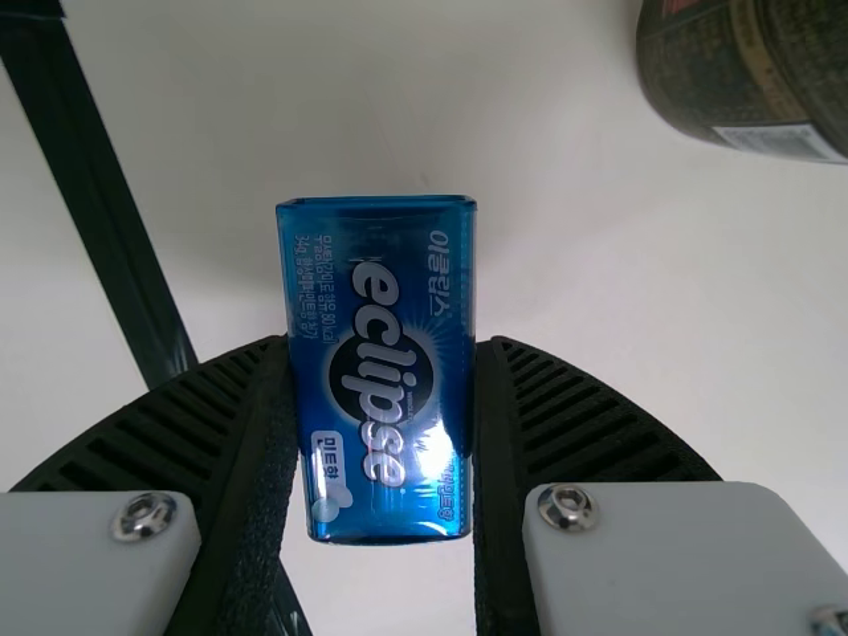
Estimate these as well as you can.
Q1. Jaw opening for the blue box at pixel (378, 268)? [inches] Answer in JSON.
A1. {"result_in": 1.4}

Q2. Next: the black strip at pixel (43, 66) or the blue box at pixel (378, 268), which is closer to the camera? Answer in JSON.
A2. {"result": "blue box"}

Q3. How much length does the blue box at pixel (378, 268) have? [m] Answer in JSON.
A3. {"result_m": 0.072}

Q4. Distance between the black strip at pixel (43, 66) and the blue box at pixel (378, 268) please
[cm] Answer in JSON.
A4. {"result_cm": 11.7}

